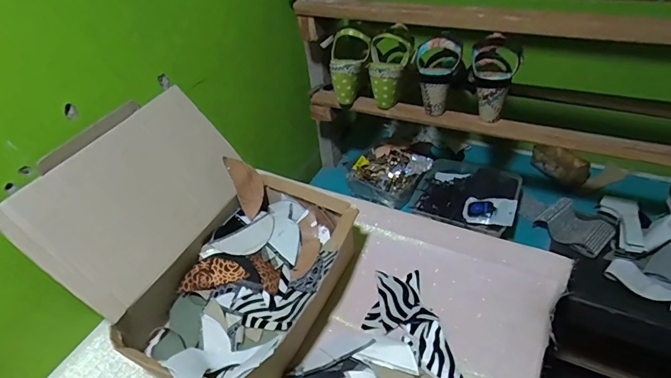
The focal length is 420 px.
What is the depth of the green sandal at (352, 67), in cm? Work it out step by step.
Endpoints: (354, 28), (340, 105)
Real span: about 15.4 cm
Span in the image = sqrt((354 - 340)^2 + (105 - 28)^2) = 78 px
Distance = focal length * real span / span in the image = 420 * 15.4 / 78 = 82.9 cm
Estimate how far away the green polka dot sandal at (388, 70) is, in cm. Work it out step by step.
Endpoints: (401, 37), (379, 108)
Real span: about 14.4 cm
Span in the image = sqrt((401 - 379)^2 + (108 - 37)^2) = 74 px
Distance = focal length * real span / span in the image = 420 * 14.4 / 74 = 81.7 cm
